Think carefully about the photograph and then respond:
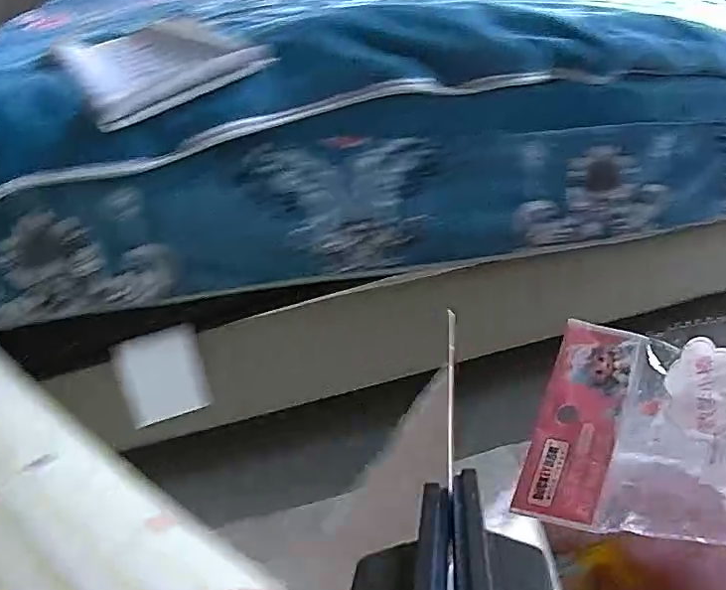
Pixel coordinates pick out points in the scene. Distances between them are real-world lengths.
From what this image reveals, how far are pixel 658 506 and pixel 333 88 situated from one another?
1.452 ft

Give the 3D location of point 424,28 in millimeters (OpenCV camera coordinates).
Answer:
(52, -254, 540)

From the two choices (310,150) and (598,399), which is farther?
(310,150)

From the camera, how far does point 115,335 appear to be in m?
0.594

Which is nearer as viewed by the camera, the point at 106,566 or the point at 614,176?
the point at 106,566

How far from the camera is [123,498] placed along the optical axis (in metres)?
0.314

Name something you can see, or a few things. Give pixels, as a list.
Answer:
- crinkly clear toy wrapper (696, 449)

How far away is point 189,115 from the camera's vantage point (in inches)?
18.94

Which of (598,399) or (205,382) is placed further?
(205,382)

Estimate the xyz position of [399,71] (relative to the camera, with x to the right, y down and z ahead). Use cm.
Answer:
(2.9, -20.2, 52.7)

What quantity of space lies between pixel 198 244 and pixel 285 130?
132mm

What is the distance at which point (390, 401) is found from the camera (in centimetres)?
92.6

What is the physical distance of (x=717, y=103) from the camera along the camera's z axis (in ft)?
2.112

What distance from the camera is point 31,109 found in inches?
17.52

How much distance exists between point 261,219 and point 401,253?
155 mm

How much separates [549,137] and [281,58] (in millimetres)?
287

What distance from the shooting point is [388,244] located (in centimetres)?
62.1

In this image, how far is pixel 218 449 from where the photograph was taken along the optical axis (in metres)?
0.863
